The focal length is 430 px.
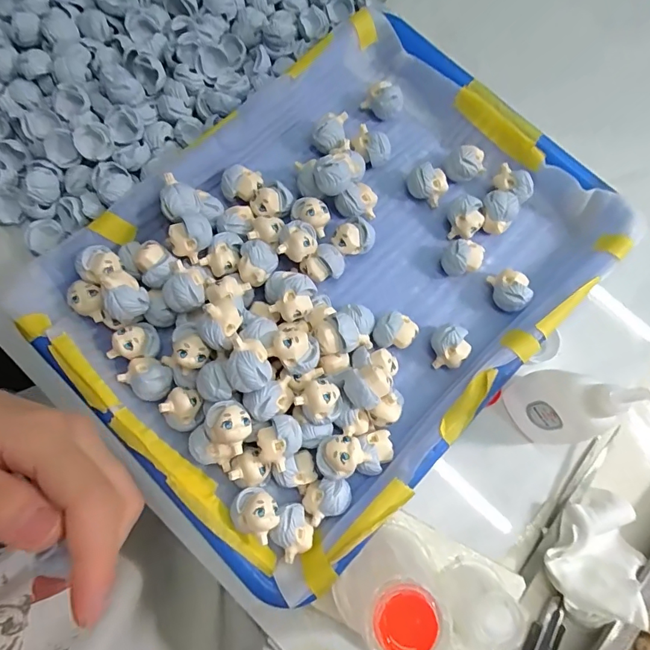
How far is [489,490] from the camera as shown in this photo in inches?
10.67

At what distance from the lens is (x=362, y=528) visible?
0.753 feet

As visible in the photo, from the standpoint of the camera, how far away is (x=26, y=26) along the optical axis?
0.985 feet

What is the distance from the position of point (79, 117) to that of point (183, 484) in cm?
25.1

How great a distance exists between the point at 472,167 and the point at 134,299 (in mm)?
239

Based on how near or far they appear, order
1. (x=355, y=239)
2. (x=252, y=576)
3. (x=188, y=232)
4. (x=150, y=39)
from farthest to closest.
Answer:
(x=150, y=39)
(x=355, y=239)
(x=188, y=232)
(x=252, y=576)

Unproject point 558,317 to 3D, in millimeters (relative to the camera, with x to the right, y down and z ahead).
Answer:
(145, -4, 267)

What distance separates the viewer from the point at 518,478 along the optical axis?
0.270 metres

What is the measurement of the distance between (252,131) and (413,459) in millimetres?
237

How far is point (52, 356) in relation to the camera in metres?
0.250

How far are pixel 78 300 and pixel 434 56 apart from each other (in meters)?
0.303

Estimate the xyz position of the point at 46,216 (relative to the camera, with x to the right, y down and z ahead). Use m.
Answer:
(-0.184, -0.072, 0.286)

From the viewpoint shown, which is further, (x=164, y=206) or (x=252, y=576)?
(x=164, y=206)

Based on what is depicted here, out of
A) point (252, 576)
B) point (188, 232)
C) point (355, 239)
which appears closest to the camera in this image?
point (252, 576)

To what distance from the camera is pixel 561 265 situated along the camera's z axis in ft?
0.953

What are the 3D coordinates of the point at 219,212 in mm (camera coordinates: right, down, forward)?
(-69, -74, 284)

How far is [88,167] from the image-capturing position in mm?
293

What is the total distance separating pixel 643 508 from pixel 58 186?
43.1 cm

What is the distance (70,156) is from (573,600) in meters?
0.409

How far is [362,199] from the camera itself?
290mm

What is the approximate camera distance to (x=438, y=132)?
1.074 feet

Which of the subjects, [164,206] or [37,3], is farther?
[37,3]

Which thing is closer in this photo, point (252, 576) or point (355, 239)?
point (252, 576)
